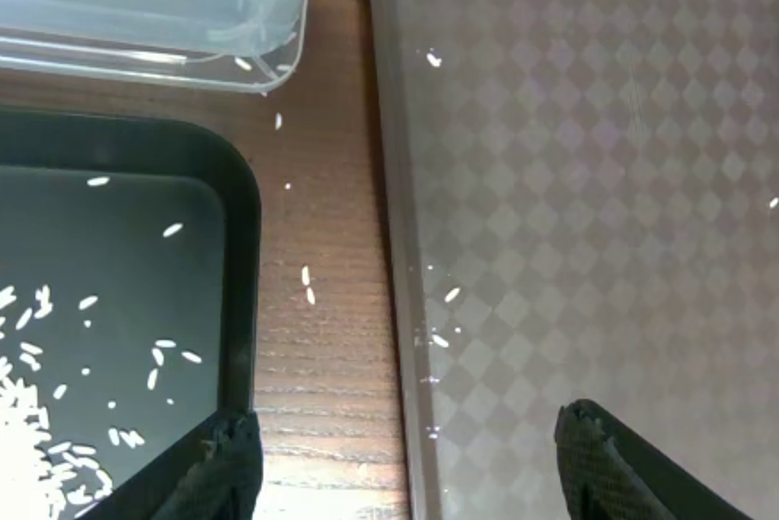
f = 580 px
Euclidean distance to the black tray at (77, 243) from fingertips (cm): 14.8
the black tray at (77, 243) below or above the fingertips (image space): above
